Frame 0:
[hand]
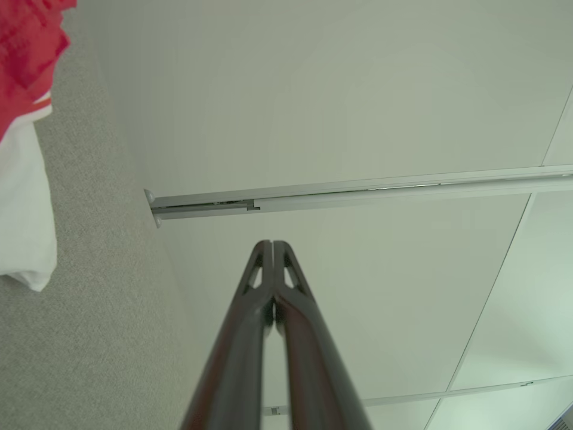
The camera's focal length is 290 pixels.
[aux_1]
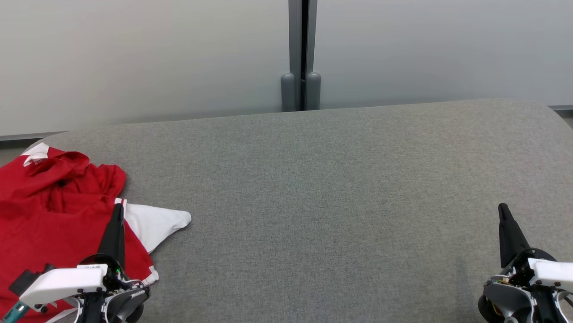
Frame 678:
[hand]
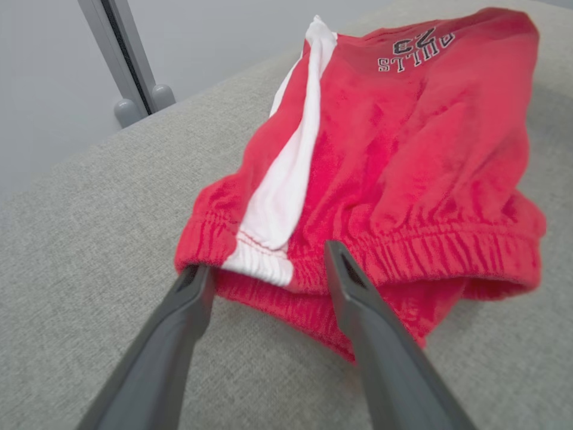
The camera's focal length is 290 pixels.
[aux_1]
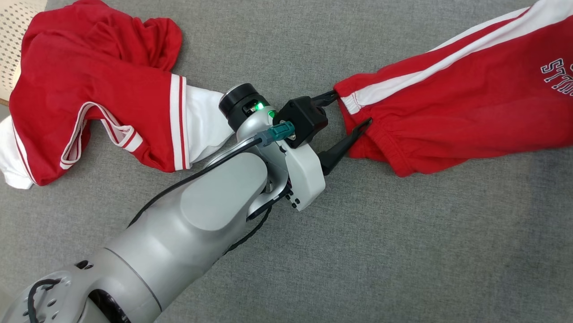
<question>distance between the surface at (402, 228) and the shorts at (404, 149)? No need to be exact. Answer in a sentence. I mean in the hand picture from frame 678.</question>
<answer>The distance from the surface at (402, 228) to the shorts at (404, 149) is 2 inches.</answer>
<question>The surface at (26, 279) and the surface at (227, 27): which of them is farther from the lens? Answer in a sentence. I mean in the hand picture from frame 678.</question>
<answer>Of the surface at (26, 279) and the surface at (227, 27), the one farther from the camera is the surface at (227, 27).</answer>
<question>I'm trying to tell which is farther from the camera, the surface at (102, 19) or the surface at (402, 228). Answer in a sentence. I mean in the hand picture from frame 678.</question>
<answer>Looking at the surface at (102, 19) and the surface at (402, 228), the one further back is the surface at (102, 19).</answer>
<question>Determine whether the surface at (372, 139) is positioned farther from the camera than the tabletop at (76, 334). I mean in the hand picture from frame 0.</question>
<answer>yes</answer>
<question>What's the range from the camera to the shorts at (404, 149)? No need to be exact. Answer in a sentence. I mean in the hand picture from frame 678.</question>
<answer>The distance from the camera to the shorts at (404, 149) comes out to 5 inches.</answer>
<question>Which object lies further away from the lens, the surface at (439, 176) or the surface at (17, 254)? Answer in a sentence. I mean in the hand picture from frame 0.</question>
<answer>From the camera's viewpoint, the farther of the surface at (439, 176) and the surface at (17, 254) is the surface at (439, 176).</answer>
